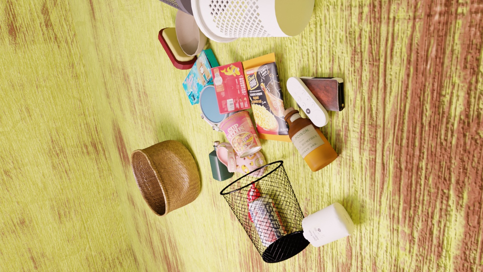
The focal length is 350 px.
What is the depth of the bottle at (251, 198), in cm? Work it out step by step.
Endpoints: (253, 182), (251, 221)
Physical span ≈ 12.2 cm
Span in pixels = √((253 − 251)² + (221 − 182)²) = 39 px
Depth = focal length × physical span / span in pixels = 350 × 12.2 / 39 = 109.5 cm
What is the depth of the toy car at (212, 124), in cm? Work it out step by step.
Endpoints: (200, 113), (222, 131)
Physical span ≈ 9.4 cm
Span in pixels = √((222 − 200)² + (131 − 113)²) = 28 px
Depth = focal length × physical span / span in pixels = 350 × 9.4 / 28 = 117.5 cm
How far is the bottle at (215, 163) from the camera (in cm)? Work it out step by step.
Endpoints: (214, 141), (230, 177)
Physical span ≈ 13.4 cm
Span in pixels = √((230 − 214)² + (177 − 141)²) = 39 px
Depth = focal length × physical span / span in pixels = 350 × 13.4 / 39 = 120.3 cm
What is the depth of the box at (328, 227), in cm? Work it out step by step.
Endpoints: (304, 237), (349, 215)
Physical span ≈ 12.0 cm
Span in pixels = √((349 − 304)² + (237 − 215)²) = 50 px
Depth = focal length × physical span / span in pixels = 350 × 12.0 / 50 = 84.0 cm
